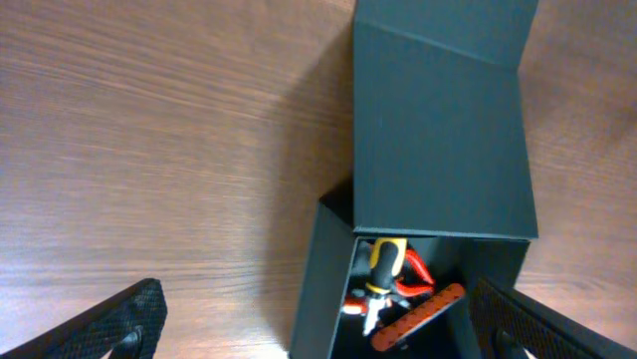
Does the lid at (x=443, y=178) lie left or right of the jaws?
From what I can see, right.
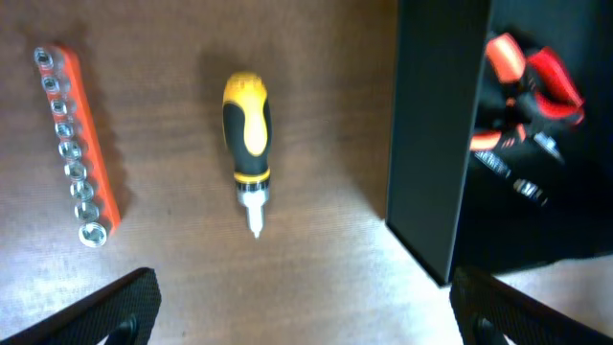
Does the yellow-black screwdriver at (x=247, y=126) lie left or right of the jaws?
From what I can see, left.
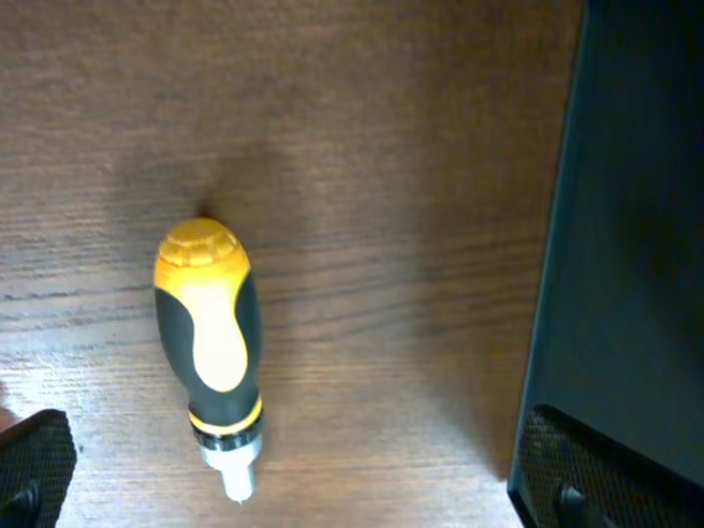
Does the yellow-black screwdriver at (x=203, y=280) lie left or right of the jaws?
From what I can see, left.
